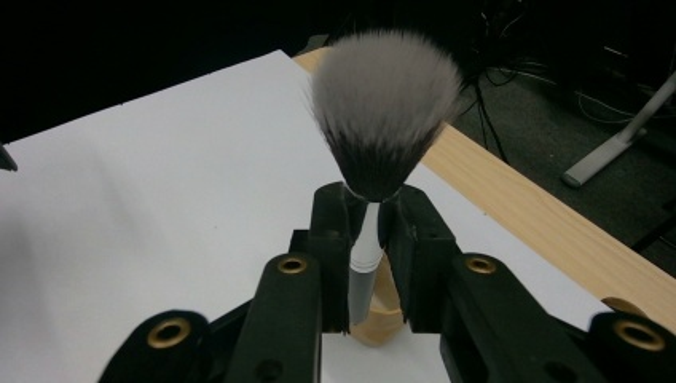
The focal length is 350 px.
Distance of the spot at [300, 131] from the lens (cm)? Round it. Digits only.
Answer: 43
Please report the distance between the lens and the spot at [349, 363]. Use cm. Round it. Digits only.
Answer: 26
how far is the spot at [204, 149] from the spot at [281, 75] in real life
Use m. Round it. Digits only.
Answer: 0.17
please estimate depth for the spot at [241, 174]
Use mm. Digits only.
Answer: 382
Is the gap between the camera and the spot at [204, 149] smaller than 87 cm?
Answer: yes
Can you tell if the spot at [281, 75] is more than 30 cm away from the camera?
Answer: yes
